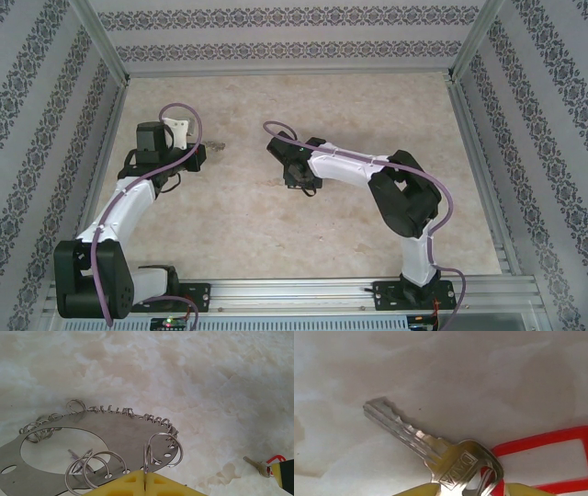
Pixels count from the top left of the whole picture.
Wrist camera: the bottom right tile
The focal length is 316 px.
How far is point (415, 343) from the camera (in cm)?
10.6
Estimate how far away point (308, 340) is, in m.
0.11
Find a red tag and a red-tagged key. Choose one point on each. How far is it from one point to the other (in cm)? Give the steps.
Red tag: pixel (561, 460), depth ~ 11.1 cm
Red-tagged key: pixel (425, 442), depth ~ 11.1 cm
Gap in the image plane ~ 4.9 cm
Depth gap = 11.1 - 11.1 = 0.0 cm
Distance = sqrt(gap in the image plane**2 + depth gap**2) = sqrt(4.9**2 + 0.0**2) = 4.9 cm
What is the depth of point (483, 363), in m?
0.11
